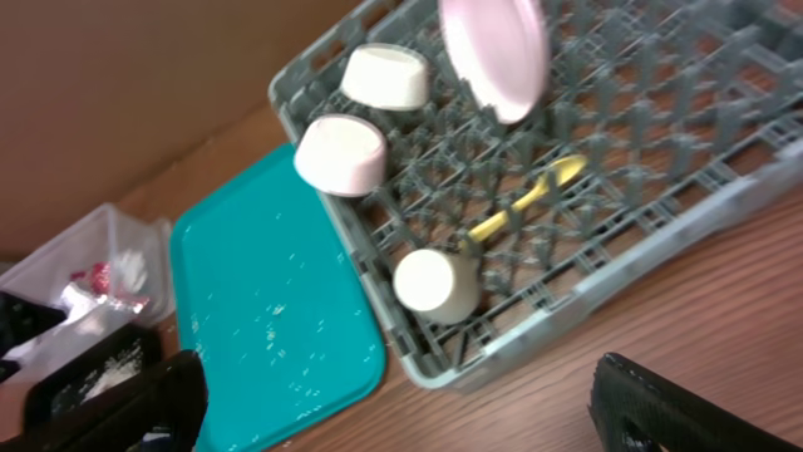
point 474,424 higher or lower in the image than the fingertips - Lower.
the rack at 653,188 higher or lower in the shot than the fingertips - Higher.
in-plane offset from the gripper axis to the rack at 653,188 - Right: 271 millimetres / down: 74 millimetres.
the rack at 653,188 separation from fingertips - 441 millimetres.
